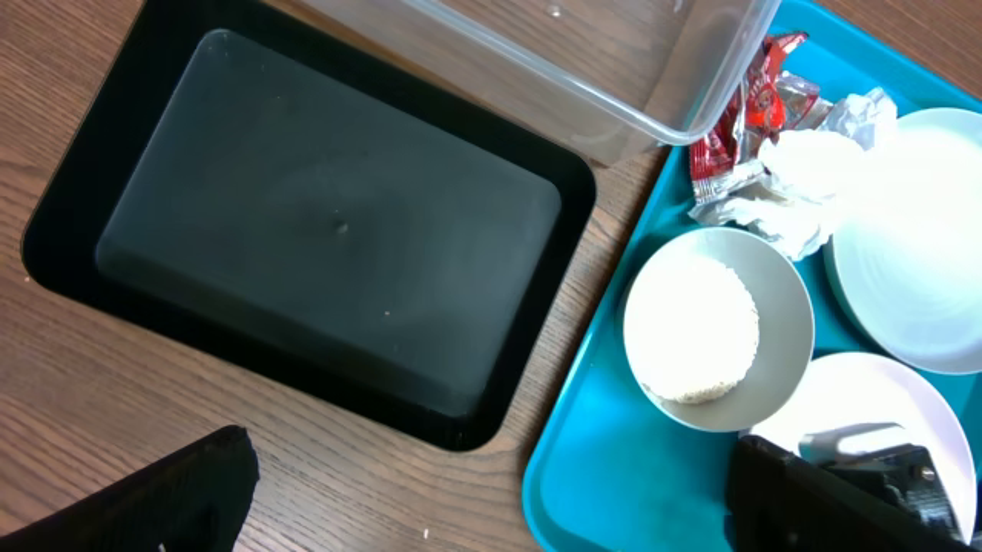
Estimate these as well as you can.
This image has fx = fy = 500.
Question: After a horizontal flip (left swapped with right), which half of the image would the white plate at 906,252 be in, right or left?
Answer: Left

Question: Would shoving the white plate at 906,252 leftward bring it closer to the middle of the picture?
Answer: Yes

